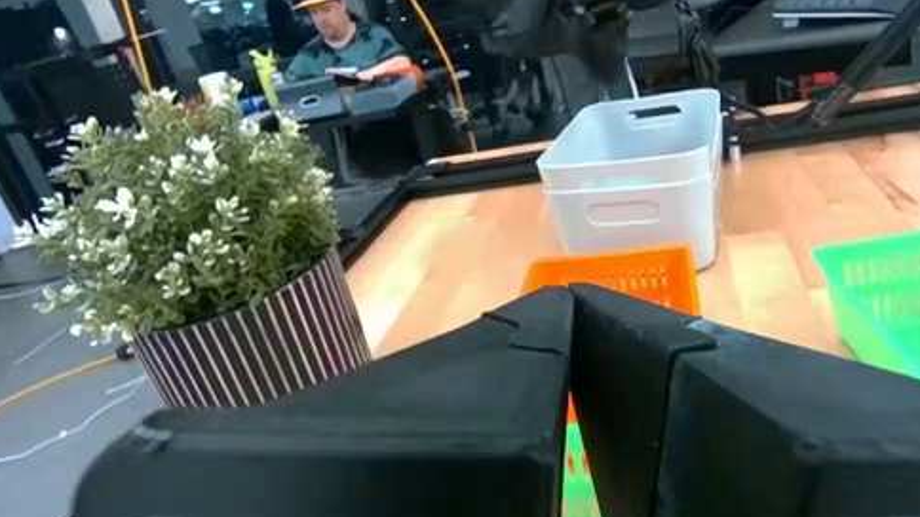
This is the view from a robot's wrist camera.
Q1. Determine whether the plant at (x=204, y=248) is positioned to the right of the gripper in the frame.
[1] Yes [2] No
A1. [2]

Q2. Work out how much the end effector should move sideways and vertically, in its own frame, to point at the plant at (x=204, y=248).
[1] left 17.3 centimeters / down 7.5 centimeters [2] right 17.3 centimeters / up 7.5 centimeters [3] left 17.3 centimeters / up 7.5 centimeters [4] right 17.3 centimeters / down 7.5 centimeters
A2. [1]

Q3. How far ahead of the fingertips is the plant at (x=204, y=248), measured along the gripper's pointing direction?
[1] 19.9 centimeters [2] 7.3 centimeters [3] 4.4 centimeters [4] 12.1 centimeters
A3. [1]

